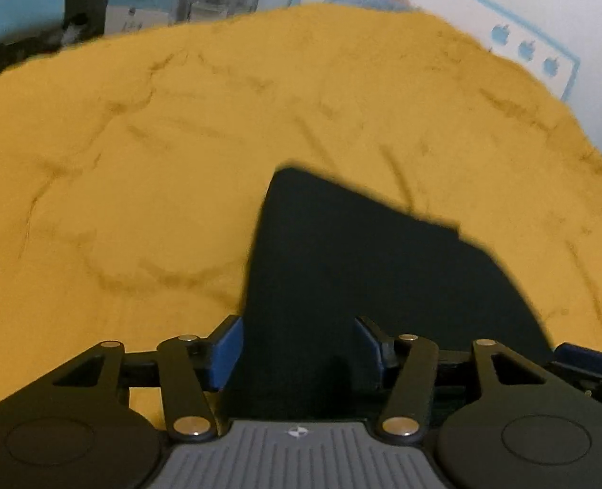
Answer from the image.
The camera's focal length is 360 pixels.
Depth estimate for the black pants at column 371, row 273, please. ~8.6 in
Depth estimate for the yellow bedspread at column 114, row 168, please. ~10.0 in
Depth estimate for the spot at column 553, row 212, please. ~21.0 in
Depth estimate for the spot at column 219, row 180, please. ~11.4 in
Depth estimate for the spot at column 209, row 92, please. ~15.4 in
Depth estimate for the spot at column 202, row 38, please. ~19.0 in
